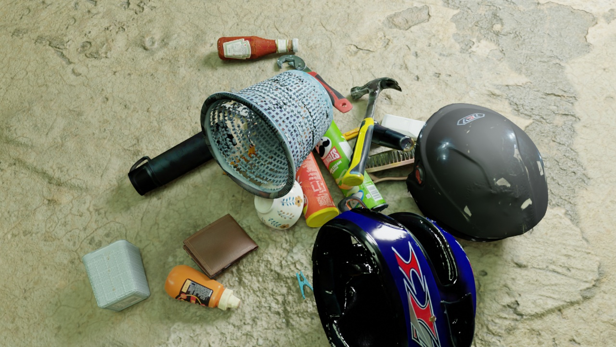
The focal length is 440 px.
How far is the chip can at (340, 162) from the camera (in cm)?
95.1
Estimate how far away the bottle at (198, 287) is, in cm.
87.4
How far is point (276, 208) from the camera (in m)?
0.883
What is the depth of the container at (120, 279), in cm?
88.4
